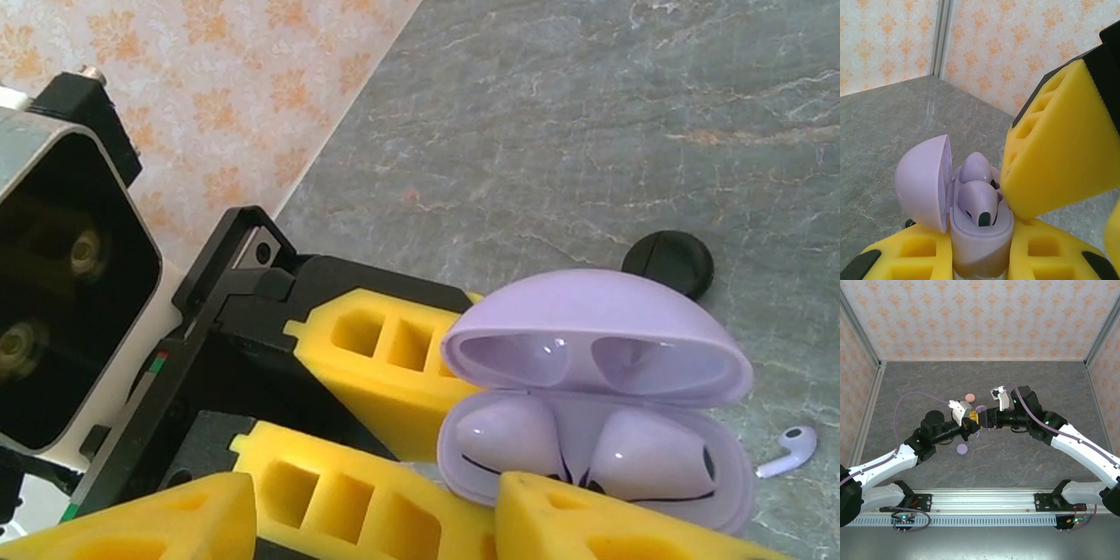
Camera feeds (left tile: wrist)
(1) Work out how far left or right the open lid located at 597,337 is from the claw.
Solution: From here, 33 millimetres right.
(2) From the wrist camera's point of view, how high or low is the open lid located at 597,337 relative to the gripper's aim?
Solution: 27 millimetres up in the tool frame.
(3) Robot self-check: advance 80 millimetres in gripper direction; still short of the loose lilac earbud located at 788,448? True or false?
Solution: True.
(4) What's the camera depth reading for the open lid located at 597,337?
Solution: That's 86 millimetres.
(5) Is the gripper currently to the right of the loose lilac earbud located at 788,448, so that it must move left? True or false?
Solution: False.
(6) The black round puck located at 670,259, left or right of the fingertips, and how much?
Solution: From here, 171 millimetres right.
